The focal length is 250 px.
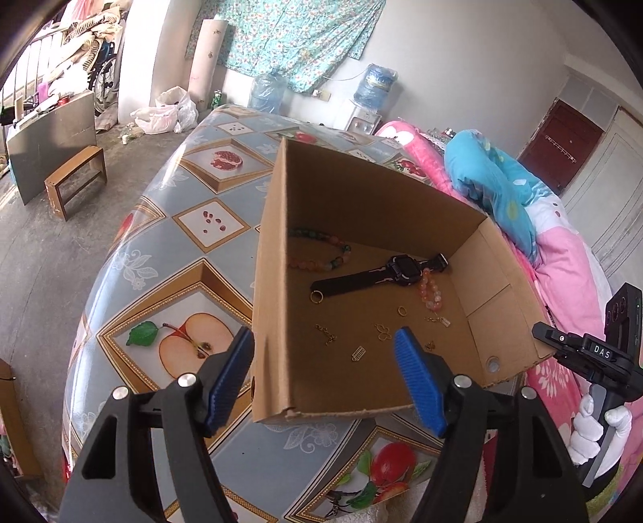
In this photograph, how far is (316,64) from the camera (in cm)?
142.5

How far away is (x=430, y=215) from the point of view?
0.29m

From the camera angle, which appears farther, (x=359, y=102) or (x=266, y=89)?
(x=359, y=102)

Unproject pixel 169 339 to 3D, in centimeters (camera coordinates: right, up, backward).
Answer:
(-12.1, -5.4, -16.4)

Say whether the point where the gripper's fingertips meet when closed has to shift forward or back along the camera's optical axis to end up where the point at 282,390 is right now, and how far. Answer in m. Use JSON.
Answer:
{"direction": "back", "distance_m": 0.054}

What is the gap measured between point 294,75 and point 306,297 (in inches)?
78.62

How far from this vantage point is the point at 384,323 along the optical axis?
0.25 metres

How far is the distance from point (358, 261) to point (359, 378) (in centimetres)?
13.9

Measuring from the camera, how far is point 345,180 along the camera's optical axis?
24.2 centimetres

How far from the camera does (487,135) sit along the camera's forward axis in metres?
1.88

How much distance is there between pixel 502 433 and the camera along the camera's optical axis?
51 millimetres

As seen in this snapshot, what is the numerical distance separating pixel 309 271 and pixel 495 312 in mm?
247

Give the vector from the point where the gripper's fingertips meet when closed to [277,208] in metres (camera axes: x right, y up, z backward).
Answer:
(-0.028, 0.074, -0.021)

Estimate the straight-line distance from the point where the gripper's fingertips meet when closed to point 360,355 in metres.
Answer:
0.10

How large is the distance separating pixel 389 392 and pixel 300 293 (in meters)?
0.13

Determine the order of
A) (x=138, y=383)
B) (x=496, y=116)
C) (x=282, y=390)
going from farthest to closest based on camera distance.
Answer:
(x=496, y=116) > (x=138, y=383) > (x=282, y=390)

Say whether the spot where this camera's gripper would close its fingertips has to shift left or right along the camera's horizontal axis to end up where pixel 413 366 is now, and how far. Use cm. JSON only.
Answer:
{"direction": "right", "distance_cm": 3.6}

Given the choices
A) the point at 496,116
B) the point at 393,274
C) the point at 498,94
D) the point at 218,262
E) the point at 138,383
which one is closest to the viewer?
the point at 138,383

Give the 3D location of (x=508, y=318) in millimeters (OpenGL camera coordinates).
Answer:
(234, -60, -242)

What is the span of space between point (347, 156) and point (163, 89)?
179.5cm

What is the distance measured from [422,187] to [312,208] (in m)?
0.13

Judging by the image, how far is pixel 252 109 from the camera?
1.678 feet

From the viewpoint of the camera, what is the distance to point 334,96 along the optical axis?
1.68m

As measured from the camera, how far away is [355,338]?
9.04 inches

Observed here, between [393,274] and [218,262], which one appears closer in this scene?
[218,262]

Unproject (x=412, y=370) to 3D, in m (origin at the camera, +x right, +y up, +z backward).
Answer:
(0.036, -0.039, -0.088)

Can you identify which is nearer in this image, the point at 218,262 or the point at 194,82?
the point at 218,262
